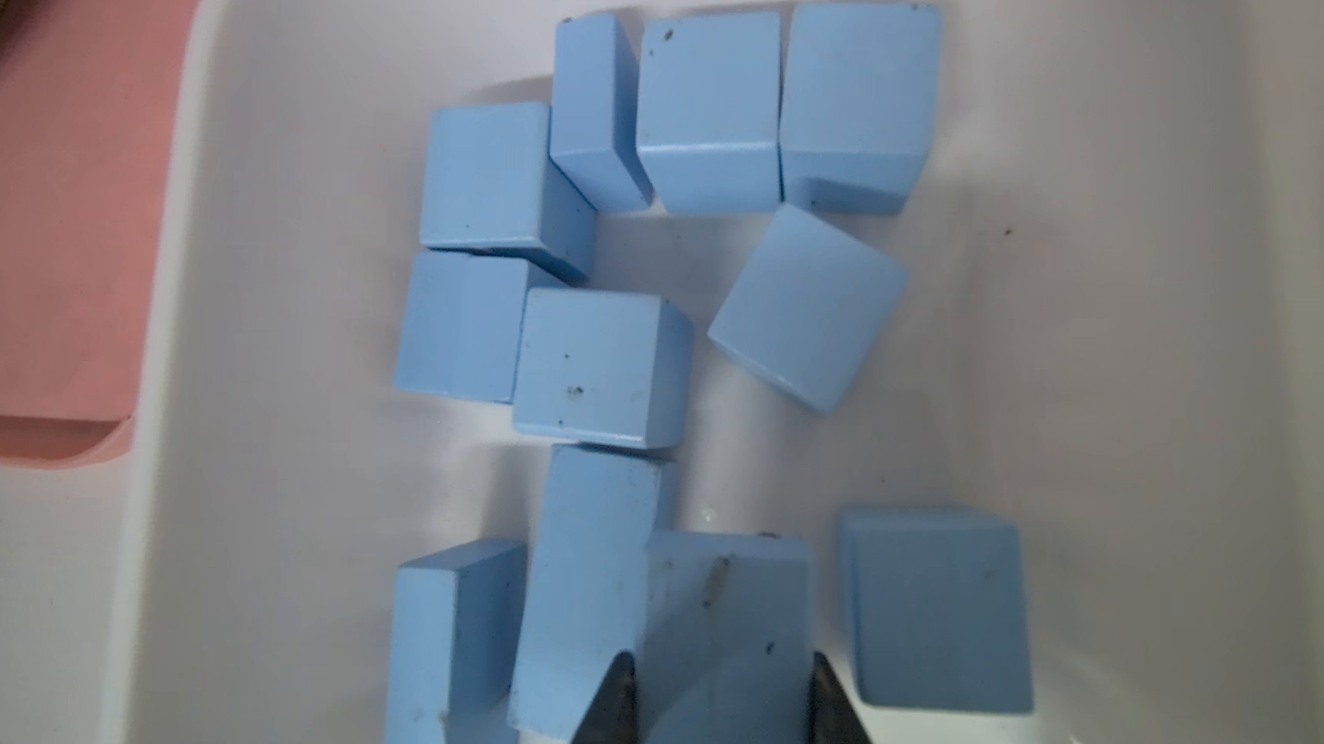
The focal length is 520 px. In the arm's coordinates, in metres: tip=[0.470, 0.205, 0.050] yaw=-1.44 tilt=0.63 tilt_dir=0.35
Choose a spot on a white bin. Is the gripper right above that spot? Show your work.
White bin: at (1166, 366)
Where the gripper would land: (722, 679)
Gap right in the picture ≈ 0.098 m
Gap up in the picture ≈ 0.058 m
Picture right, in the arm's axes = (cos(yaw), sin(yaw)) = (cos(-1.44), sin(-1.44)) = (0.130, -0.991)
Picture up, in the arm's axes = (-sin(yaw), cos(yaw)) = (0.991, 0.130)
Move = gap right × picture right + gap up × picture up = 0.098 × (0.130, -0.991) + 0.058 × (0.991, 0.130) = (0.070, -0.090) m
Goal = tip + move = (0.470, 0.205) + (0.070, -0.090) = (0.540, 0.115) m
Length of the move = √(0.070² + (-0.090)²) = 0.114 m
Lined up (within 0.02 m)? 0.114 ≥ 0.02, so no
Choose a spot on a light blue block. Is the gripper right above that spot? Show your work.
Light blue block: at (457, 592)
Where the gripper would land: (722, 679)
Gap right in the picture ≈ -0.057 m
Gap up in the picture ≈ 0.011 m
Picture right, in the arm's axes = (cos(yaw), sin(yaw)) = (cos(-1.44), sin(-1.44)) = (0.130, -0.991)
Picture up, in the arm's axes = (-sin(yaw), cos(yaw)) = (0.991, 0.130)
Move = gap right × picture right + gap up × picture up = -0.057 × (0.130, -0.991) + 0.011 × (0.991, 0.130) = (0.003, 0.058) m
Goal = tip + move = (0.470, 0.205) + (0.003, 0.058) = (0.473, 0.263) m
Length of the move = √(0.003² + 0.058²) = 0.058 m
Lined up (within 0.02 m)? 0.058 ≥ 0.02, so no
